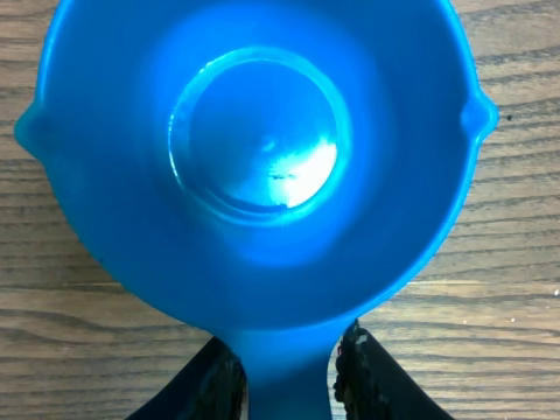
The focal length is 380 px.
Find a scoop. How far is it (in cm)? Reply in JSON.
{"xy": [253, 133], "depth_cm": 11.5}
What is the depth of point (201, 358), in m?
0.07
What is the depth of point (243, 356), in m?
0.08
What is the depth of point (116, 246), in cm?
7.4
